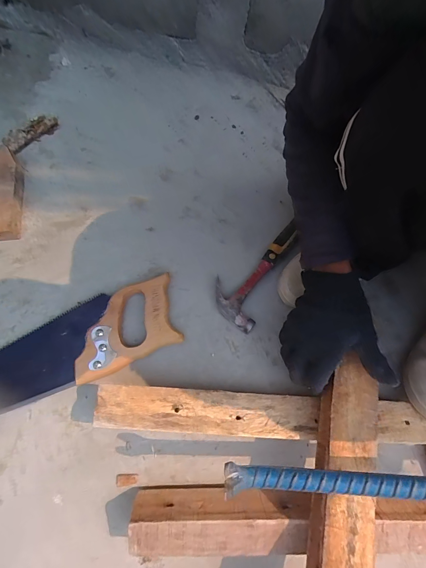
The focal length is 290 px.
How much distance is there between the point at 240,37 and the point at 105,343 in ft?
2.264

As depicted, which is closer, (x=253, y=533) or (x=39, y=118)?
(x=253, y=533)

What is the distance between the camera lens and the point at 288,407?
15.87 inches

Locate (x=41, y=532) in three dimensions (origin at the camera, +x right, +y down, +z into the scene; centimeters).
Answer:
(-22.9, 33.0, 38.7)

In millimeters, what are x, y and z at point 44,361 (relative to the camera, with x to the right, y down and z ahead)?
(-265, 121, 450)

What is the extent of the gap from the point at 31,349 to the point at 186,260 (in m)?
0.293

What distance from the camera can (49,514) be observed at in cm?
39.3

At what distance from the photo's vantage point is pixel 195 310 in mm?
499

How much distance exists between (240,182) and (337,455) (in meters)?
0.486

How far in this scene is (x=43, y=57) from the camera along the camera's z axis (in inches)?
27.25

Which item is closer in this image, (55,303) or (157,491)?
(157,491)

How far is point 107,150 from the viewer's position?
0.597m

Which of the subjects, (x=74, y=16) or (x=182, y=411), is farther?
(x=74, y=16)

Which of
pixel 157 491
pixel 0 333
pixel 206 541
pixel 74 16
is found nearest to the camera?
pixel 206 541

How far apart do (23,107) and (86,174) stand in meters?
0.246

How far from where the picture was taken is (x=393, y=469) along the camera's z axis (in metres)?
0.442

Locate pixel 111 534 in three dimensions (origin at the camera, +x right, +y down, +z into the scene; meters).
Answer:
(-0.136, 0.334, 0.390)

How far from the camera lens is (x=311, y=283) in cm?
38.2

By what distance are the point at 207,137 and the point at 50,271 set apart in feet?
1.407

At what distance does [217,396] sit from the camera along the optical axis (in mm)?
394

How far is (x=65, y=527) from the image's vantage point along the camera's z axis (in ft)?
1.279

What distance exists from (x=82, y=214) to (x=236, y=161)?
13.25 inches

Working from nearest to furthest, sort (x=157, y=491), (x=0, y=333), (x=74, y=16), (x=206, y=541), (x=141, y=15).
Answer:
(x=206, y=541) < (x=157, y=491) < (x=0, y=333) < (x=141, y=15) < (x=74, y=16)
